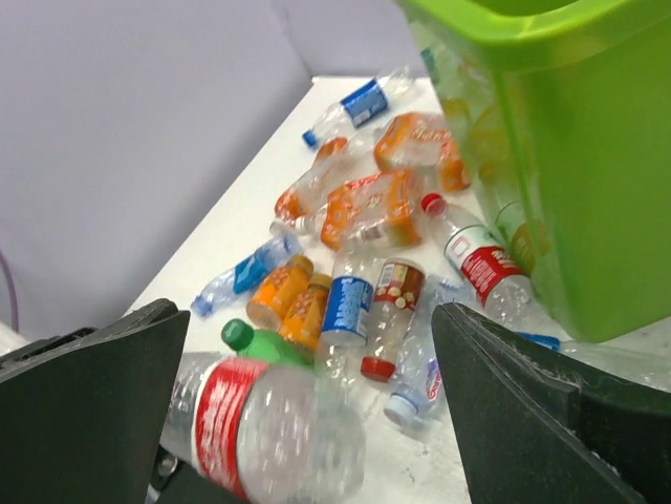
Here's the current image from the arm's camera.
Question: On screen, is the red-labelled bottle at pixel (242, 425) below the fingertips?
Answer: Yes.

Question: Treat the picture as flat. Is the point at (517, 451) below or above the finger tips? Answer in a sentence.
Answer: In the picture, the point at (517, 451) is below the finger tips.

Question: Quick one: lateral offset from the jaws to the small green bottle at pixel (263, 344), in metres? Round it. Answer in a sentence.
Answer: To be in line with the small green bottle at pixel (263, 344), the fingertips should slide 0.05 metres to the left.

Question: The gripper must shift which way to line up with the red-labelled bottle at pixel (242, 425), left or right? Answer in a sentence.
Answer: Relative to my fingers, the red-labelled bottle at pixel (242, 425) is on my left.

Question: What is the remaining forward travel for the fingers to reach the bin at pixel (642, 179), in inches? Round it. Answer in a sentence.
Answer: Only counting the approach direction, the bin at pixel (642, 179) is forward of the fingertip plane by 5 inches.

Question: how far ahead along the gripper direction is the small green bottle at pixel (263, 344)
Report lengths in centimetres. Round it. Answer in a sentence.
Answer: The small green bottle at pixel (263, 344) lies ahead of the gripper tips, along the gripper axis, by 16 centimetres.

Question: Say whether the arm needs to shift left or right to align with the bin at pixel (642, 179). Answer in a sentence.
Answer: For alignment with the bin at pixel (642, 179), the direction of travel is right.

